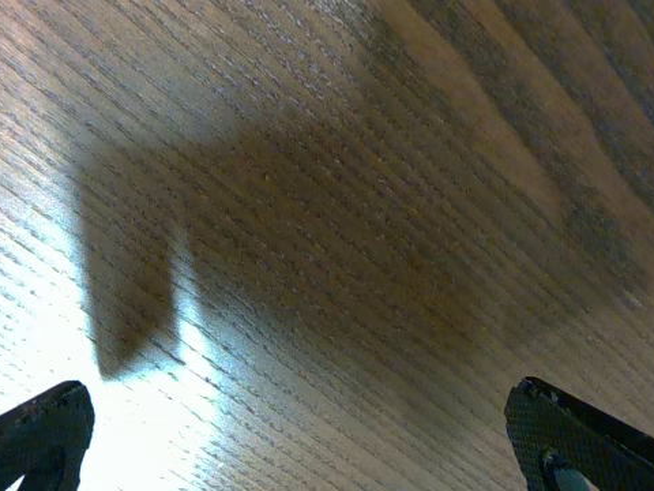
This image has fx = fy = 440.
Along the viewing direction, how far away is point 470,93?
3.6in.
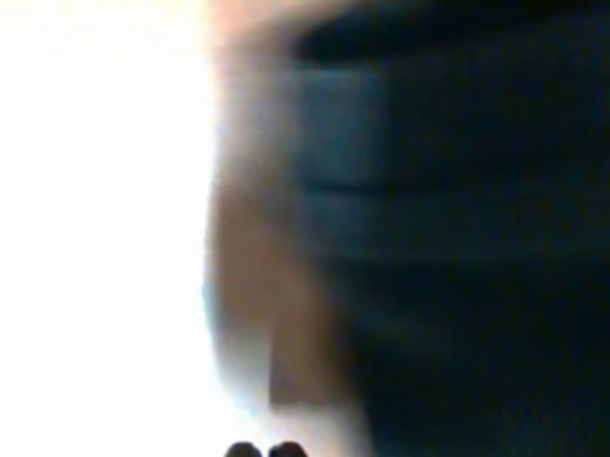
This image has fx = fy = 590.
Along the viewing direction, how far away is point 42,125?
3.7in.
